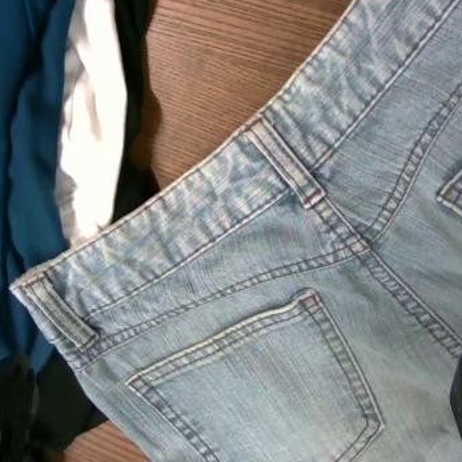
To grasp the small white cloth @ (93,87), the jaws have to slide left.
Straight-line range from the fingertips to the stitched pocket @ (262,396): 20.3 cm.
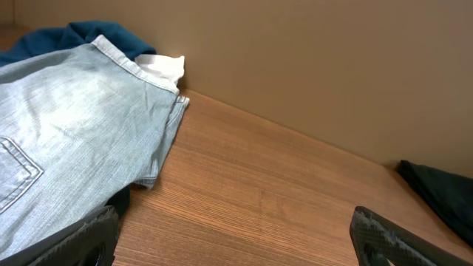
To grasp the stitched pocket @ (20,172), the jaws have to slide left.
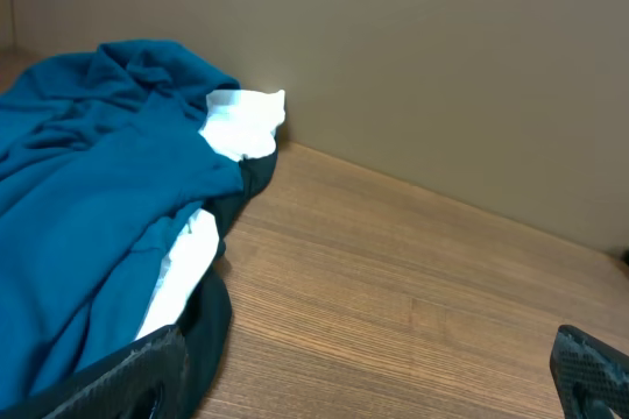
To grasp the dark-blue fabric garment @ (111,169), the jaws have to slide left.
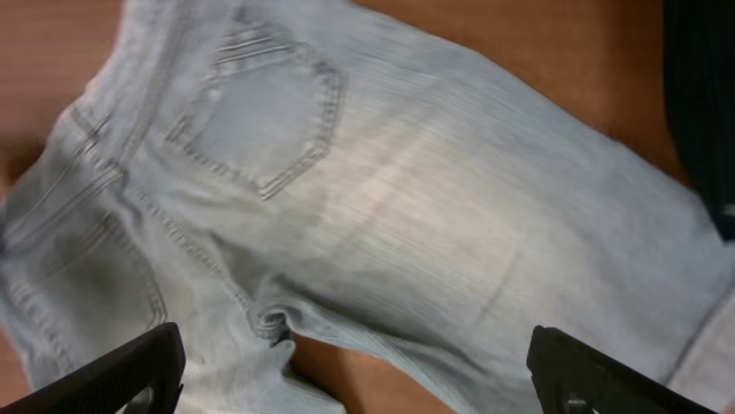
To grasp the dark black fabric garment @ (697,18), the jaws have to slide right.
